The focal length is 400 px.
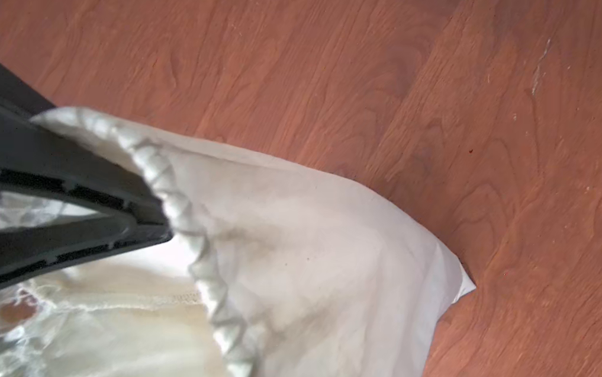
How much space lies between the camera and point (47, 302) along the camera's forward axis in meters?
0.134

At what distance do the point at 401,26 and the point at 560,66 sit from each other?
15.8 cm

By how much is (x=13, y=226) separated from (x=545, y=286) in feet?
1.229

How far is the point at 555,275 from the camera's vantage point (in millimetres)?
330

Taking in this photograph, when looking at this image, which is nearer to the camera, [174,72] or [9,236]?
[9,236]

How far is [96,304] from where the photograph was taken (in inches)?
5.65

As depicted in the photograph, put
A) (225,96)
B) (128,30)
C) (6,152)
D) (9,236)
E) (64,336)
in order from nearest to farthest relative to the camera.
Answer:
(6,152), (9,236), (64,336), (225,96), (128,30)

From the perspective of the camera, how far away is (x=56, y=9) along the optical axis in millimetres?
535

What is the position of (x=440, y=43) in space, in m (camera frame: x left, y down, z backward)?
(-0.141, -0.134, -0.393)

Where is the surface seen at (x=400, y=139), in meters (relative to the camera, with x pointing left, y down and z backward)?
(-0.100, -0.045, -0.390)

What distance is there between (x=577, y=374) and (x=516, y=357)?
5.3cm

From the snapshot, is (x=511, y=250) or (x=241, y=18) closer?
(x=511, y=250)

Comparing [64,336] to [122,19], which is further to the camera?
[122,19]

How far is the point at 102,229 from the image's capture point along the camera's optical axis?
4.68 inches

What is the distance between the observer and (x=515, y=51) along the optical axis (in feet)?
1.214

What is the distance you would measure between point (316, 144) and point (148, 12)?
0.249 meters

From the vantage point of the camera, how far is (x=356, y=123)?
406 millimetres

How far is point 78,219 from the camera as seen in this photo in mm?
119

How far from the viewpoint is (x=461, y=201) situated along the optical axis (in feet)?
1.195

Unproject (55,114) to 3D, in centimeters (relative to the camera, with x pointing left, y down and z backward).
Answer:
(5.5, -1.5, -10.2)

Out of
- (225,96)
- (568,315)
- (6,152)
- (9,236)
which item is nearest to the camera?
(6,152)

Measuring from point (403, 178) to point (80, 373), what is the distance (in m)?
0.306

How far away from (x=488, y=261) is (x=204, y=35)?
374mm
